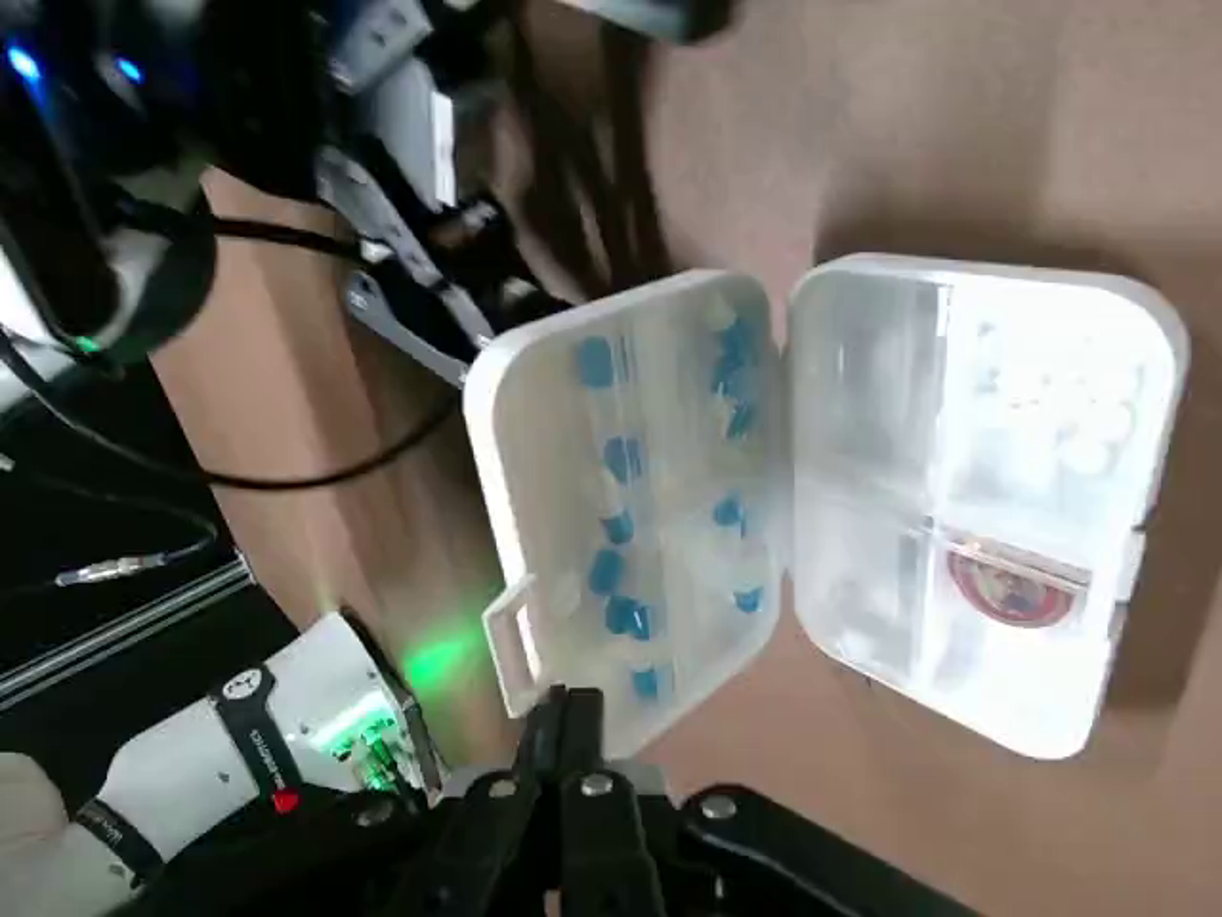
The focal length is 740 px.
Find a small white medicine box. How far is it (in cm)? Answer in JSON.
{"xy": [944, 453], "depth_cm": 15.7}
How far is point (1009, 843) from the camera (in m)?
0.210
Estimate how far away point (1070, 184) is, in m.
0.132
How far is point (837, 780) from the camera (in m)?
0.259
